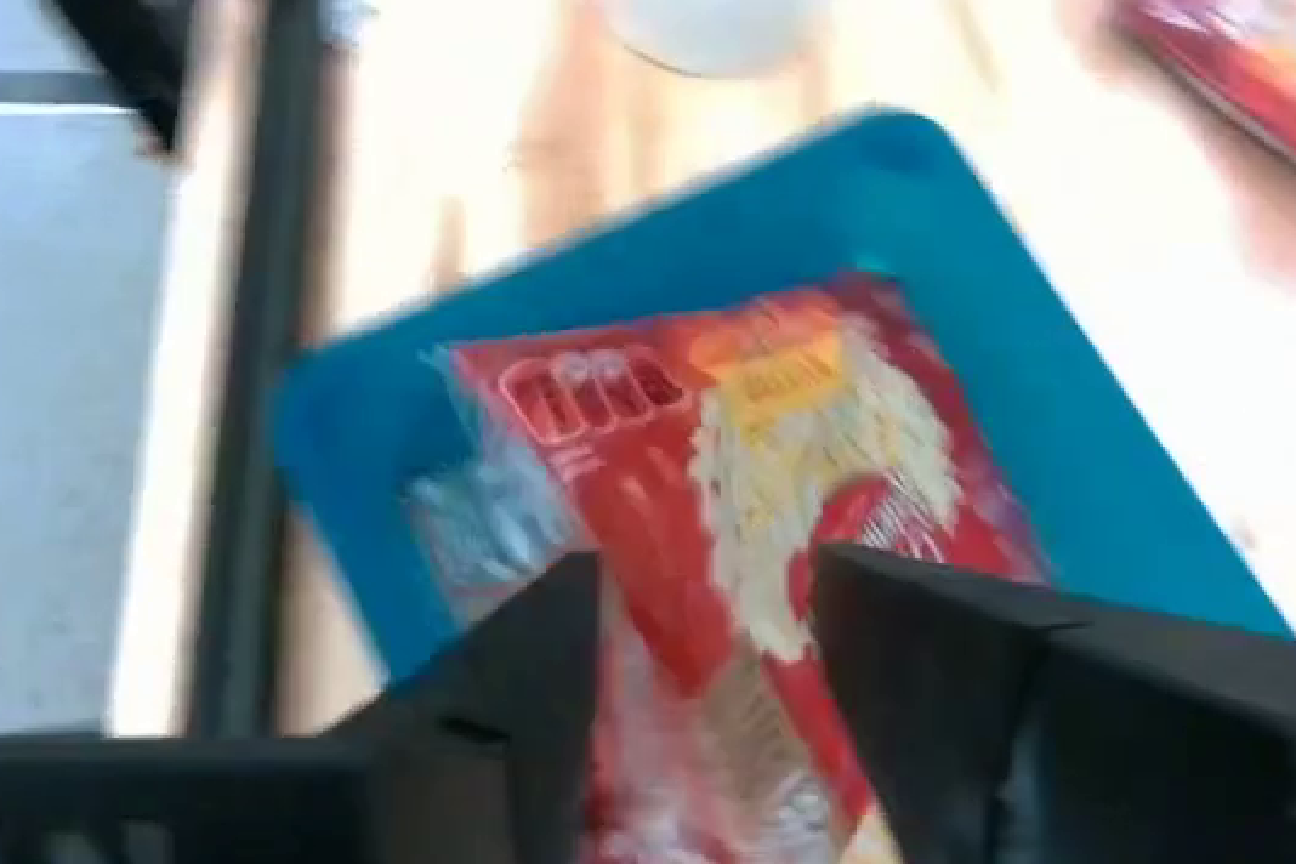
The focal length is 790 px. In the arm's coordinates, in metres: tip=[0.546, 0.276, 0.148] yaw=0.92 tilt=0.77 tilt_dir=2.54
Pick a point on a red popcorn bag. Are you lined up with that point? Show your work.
Red popcorn bag: at (1289, 61)
Where the gripper would land if lowered vertically: (688, 691)
Error right in the image: about 0.234 m
Error up in the image: about 0.223 m
Image right, in the arm's axes = (cos(yaw), sin(yaw)) = (cos(0.92), sin(0.92)) = (0.606, 0.796)
Image up, in the arm's axes = (-sin(yaw), cos(yaw)) = (-0.796, 0.606)
Move = error right * image right + error up * image up = 0.234 * (0.606, 0.796) + 0.223 * (-0.796, 0.606) = (-0.036, 0.321) m
Target = tip + move = (0.546, 0.276) + (-0.036, 0.321) = (0.510, 0.597) m
Length of the move = sqrt((-0.036)^2 + 0.321^2) = 0.323 m
Lined up (within 0.02 m)? 0.323 >= 0.02, so no
